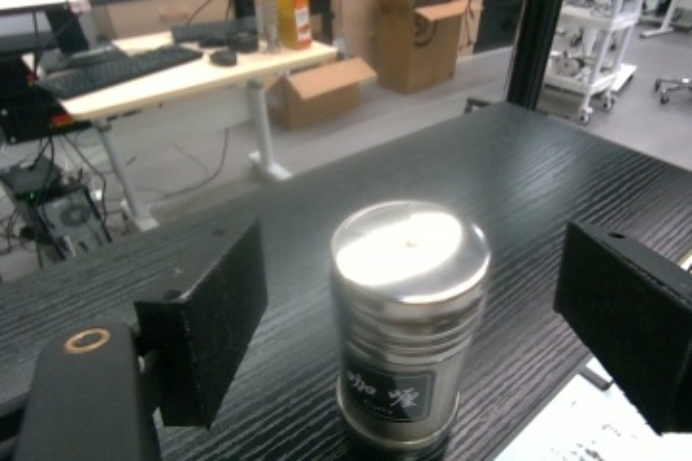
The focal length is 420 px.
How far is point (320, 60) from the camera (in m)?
1.340
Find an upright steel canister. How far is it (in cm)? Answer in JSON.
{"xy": [410, 321], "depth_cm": 9.4}
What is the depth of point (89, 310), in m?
0.188
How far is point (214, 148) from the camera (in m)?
2.160
